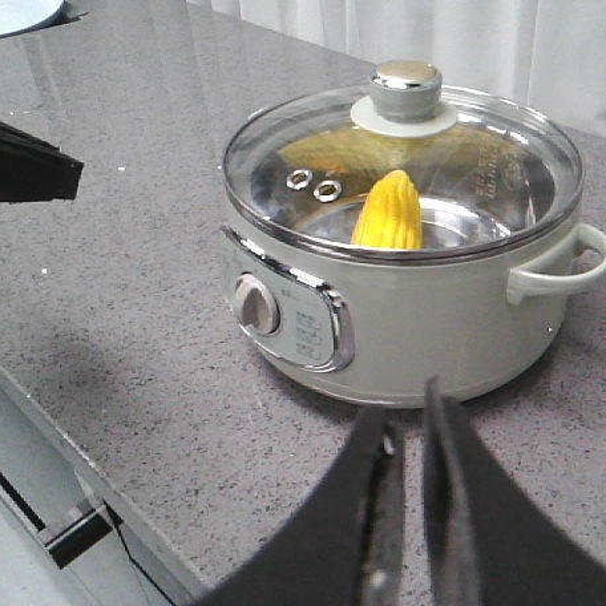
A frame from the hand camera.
Suppose I mirror this picture across its vertical axis. Would the lid then appear on the left or right? -> left
If a divider were set up midway between the round knob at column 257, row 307 and the lid, which compartment would the round knob end up in, from the camera's view: right or left? -> left
Nudge the corn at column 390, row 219 a little leftward in the picture: are the round knob and the corn then closer together or further apart? -> closer together
